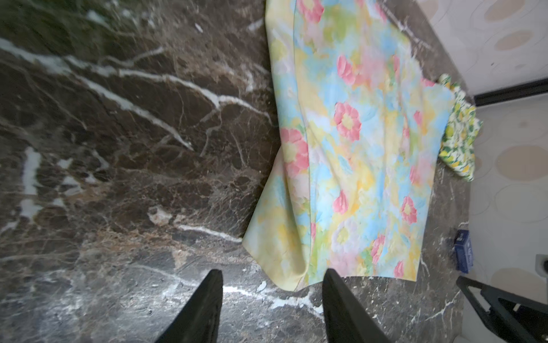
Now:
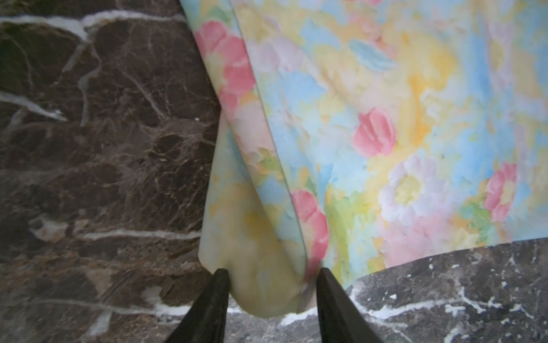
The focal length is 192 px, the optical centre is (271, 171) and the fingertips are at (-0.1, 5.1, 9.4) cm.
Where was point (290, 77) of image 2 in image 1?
[321, 166]
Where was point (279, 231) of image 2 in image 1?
[303, 239]
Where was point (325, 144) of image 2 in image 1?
[323, 201]
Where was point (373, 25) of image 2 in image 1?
[348, 151]
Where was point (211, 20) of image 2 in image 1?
[296, 129]
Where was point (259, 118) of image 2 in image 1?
[306, 182]
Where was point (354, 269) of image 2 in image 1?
[318, 275]
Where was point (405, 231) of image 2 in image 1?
[339, 259]
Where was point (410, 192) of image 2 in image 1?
[343, 237]
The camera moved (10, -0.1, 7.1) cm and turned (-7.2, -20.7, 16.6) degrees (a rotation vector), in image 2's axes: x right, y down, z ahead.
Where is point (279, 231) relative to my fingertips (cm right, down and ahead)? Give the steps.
In image 1: (303, 239)
Lens distortion: small
Corrected for the turn = (303, 239) rotated by (7.2, 20.7, -16.6) degrees = (397, 197)
Parallax in x = 397 − 279 = 118 px
Pixels from centre = 397 − 271 = 126 px
Depth = (focal length × move right − pixels from centre × move ahead) ÷ parallax = (192 × 10 − 126 × 7.1) ÷ 118 = (1920 − 894.6) ÷ 118 = 1025.4 ÷ 118 = 8.7 cm
Right of the camera ≈ 0.4 cm
Down from the camera ≈ 2.5 cm
From the fingertips = (right, down, depth) − fingertips = (0.4, 2.5, 8.7) − (-0.1, 5.1, 9.4) = (0.5, -2.6, -0.7) cm
Between the fingers? no
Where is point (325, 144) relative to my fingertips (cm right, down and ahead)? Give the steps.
In image 1: (323, 201)
Lens distortion: small
Corrected for the turn = (323, 201) rotated by (7.2, 20.7, -16.6) degrees = (412, 150)
Parallax in x = 412 − 325 = 87 px
Pixels from centre = 412 − 271 = 141 px
Depth = (focal length × move right − pixels from centre × move ahead) ÷ parallax = (192 × 10 − 141 × 7.1) ÷ 87 = (1920 − 1001.1) ÷ 87 = 918.9 ÷ 87 = 10.6 cm
Right of the camera = (x − centre x) × depth ÷ focal length = (325 − 271) × 10.6 ÷ 192 = 3.0 cm
Down from the camera = (y − centre y) × depth ÷ focal length = (144 − 171) × 10.6 ÷ 192 = -1.5 cm
From the fingertips = (right, down, depth) − fingertips = (3.0, -1.5, 10.6) − (-0.1, 5.1, 9.4) = (3.1, -6.6, 1.2) cm
Between the fingers? no
